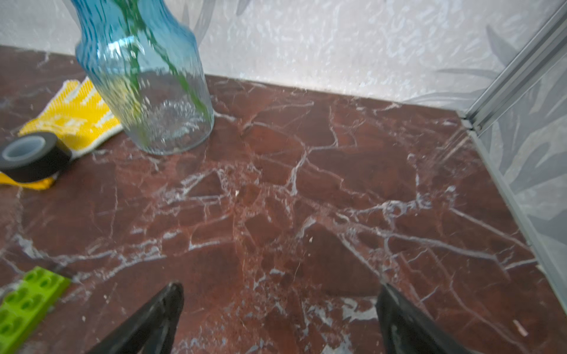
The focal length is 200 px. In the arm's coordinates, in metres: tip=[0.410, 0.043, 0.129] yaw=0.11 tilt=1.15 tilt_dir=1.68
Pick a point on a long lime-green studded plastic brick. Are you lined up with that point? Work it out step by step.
Long lime-green studded plastic brick: pixel (52, 284)
Where the gripper would land if lowered vertically: (277, 318)
Gap right in the picture ≈ -0.201 m
Gap up in the picture ≈ 0.019 m
Picture right, in the arm's axes = (cos(yaw), sin(yaw)) = (cos(0.11), sin(0.11)) = (0.994, 0.110)
Picture up, in the arm's axes = (-sin(yaw), cos(yaw)) = (-0.110, 0.994)
Move = gap right × picture right + gap up × picture up = -0.201 × (0.994, 0.110) + 0.019 × (-0.110, 0.994) = (-0.202, -0.003) m
Goal = tip + move = (0.410, 0.043) + (-0.202, -0.003) = (0.208, 0.040) m
Length of the move = √((-0.202)² + (-0.003)²) = 0.202 m
Lined up (within 0.02 m)? 0.202 ≥ 0.02, so no
